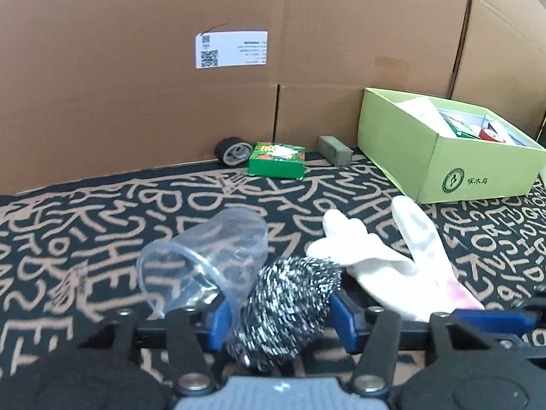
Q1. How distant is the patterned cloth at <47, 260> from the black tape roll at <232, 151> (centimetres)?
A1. 23 centimetres

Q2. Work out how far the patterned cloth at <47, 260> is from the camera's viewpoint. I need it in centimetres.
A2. 19 centimetres

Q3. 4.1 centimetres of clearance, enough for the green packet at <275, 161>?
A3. Nope

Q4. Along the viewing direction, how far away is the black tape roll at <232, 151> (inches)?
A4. 13 inches

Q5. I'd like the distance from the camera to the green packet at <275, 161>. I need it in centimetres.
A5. 32 centimetres

